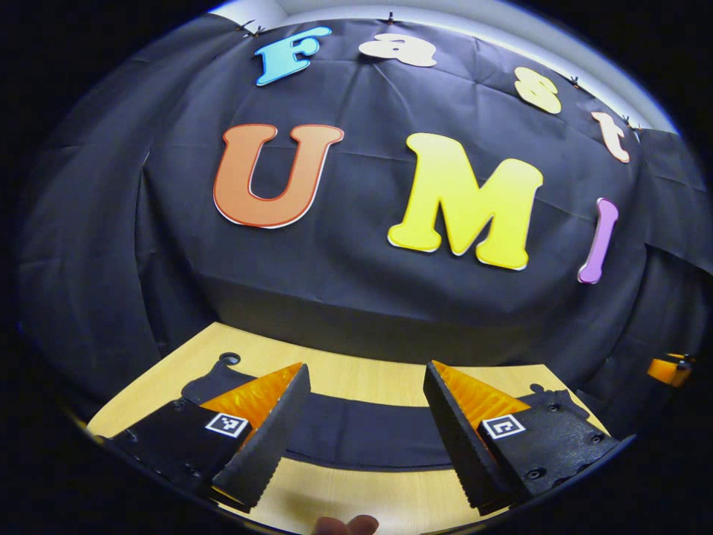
Work out how far the table at (361,379) is from the camera's viewpoint. Reply in plain English. That's 50.2 centimetres.
how far apart the spot at pixel (191,209) and the table at (361,379)
Reply in plain English. About 63.9 centimetres.
Along the viewing direction, how far away is the spot at pixel (244,372)? Reply in plain English. The camera is 44.1 centimetres from the spot at pixel (244,372).
Work out how far the spot at pixel (489,210) is from the spot at pixel (175,206). Reply in plain English. It comes to 77.8 centimetres.
